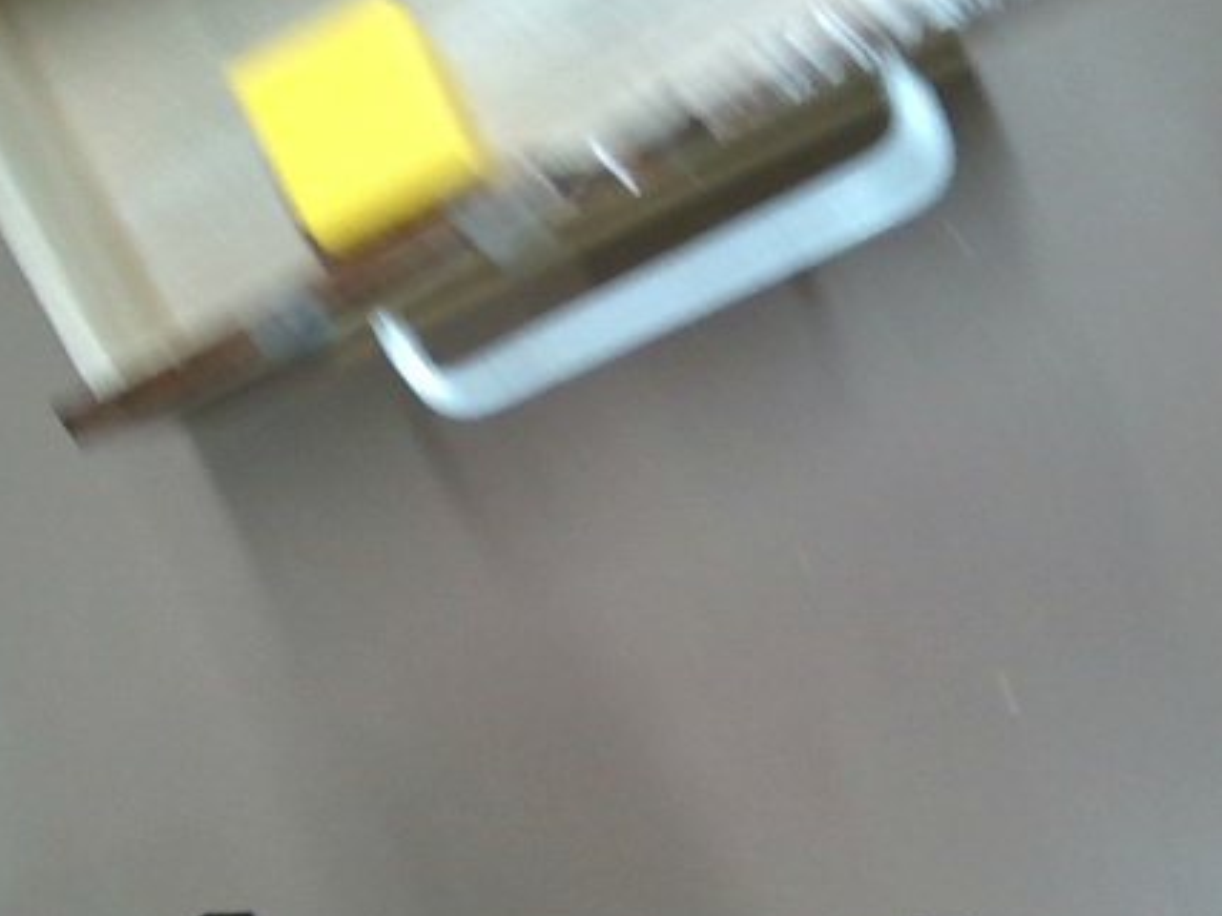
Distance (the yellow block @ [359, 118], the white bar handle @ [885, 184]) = 0.143 m
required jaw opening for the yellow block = 0.053 m
